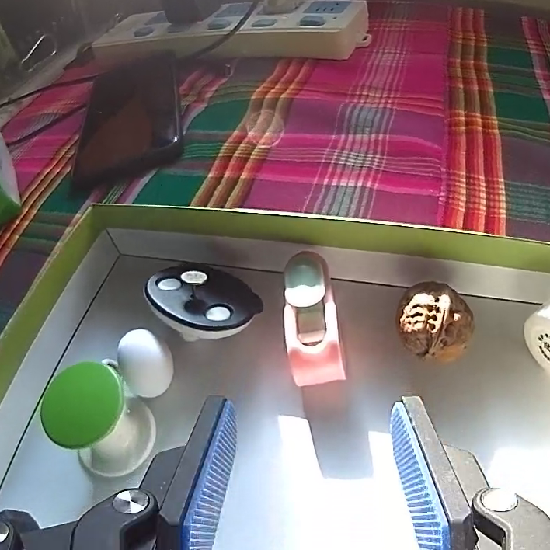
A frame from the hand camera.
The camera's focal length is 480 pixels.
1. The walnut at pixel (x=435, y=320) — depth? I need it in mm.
approx. 157 mm
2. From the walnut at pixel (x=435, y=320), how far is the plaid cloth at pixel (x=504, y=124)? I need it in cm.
approx. 16.8 cm
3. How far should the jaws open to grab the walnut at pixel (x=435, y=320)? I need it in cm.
approx. 2.7 cm
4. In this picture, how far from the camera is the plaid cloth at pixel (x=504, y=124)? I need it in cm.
approx. 25.9 cm
